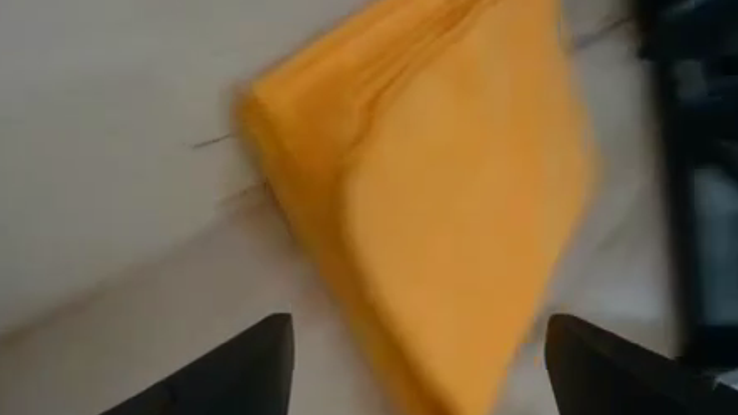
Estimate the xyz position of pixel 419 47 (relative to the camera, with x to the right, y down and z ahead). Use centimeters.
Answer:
(1.9, -5.9, 20.4)

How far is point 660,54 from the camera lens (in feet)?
1.46

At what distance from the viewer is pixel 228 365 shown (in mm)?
76

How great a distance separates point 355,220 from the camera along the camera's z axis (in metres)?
0.17

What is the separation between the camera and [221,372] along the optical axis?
7.4 cm

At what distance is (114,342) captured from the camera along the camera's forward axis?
0.417ft

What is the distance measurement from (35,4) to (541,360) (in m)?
0.27

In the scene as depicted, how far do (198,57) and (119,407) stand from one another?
106mm

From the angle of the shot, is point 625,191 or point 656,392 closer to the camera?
point 656,392

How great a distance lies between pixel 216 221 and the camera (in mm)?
149

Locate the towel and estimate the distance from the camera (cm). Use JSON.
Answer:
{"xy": [422, 193], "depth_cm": 19.6}

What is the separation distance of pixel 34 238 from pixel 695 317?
0.59 m

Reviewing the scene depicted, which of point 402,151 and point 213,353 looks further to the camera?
point 402,151

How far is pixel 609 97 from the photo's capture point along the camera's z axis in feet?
1.26

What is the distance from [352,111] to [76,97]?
0.08 metres

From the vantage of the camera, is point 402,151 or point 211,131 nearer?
point 211,131

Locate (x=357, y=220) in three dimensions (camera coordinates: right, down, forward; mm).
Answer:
(-4, 4, 170)

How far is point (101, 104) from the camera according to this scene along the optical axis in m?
0.13
